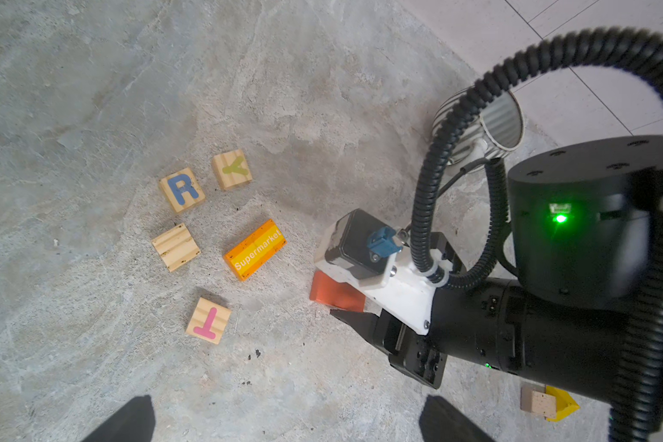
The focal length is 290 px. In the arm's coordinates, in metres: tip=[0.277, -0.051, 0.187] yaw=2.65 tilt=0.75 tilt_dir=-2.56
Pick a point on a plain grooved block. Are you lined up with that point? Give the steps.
Plain grooved block: at (174, 245)
Spot straight below the gripper: (201, 343)
Gap right in the picture ~ -0.029 m
Gap up in the picture ~ 0.079 m
Picture right, in the arm's axes = (cos(yaw), sin(yaw)) = (cos(2.65), sin(2.65)) = (-0.882, 0.472)
Picture up, in the arm's axes = (-sin(yaw), cos(yaw)) = (-0.472, -0.882)
Move = gap right * picture right + gap up * picture up = -0.029 * (-0.882, 0.472) + 0.079 * (-0.472, -0.882) = (-0.012, -0.083) m
Goal = tip + move = (0.277, -0.051) + (-0.012, -0.083) = (0.265, -0.134) m
Distance to move = sqrt((-0.012)**2 + (-0.083)**2) = 0.084 m
Lined up (within 0.02 m)? 0.084 >= 0.02, so no
